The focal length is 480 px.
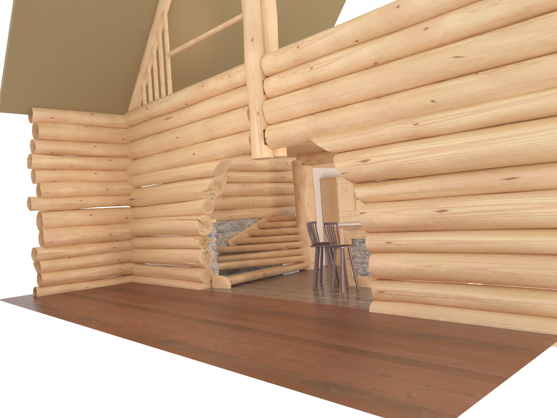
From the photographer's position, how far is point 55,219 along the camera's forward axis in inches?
450

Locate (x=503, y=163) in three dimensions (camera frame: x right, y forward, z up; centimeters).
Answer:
(275, 587, 56)

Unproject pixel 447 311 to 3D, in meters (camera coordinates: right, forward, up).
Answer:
(2.24, 6.38, -1.36)

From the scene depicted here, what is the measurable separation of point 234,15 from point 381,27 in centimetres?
687

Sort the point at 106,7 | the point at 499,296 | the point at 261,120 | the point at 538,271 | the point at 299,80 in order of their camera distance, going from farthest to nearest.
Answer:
the point at 106,7, the point at 261,120, the point at 299,80, the point at 499,296, the point at 538,271

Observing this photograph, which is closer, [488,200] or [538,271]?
[538,271]

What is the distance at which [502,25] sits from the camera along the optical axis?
5947 mm

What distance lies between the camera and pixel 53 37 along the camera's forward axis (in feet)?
34.5

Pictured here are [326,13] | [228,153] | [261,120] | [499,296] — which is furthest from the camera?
[326,13]

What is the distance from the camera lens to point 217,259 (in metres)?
11.7

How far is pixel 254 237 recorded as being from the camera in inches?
507

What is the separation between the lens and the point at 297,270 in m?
12.6

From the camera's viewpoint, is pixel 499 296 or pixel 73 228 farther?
pixel 73 228

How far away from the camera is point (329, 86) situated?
769 centimetres

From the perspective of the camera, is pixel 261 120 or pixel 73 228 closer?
pixel 261 120

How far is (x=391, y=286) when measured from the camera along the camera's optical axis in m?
7.05

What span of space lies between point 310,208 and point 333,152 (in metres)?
5.04

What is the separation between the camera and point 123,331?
701 centimetres

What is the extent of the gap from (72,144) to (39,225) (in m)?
2.08

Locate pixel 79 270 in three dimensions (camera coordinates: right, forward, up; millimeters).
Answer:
(-4855, 11779, -1494)

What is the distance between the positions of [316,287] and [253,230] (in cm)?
378

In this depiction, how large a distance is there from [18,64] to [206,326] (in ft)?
24.6

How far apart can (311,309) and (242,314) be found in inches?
42.9
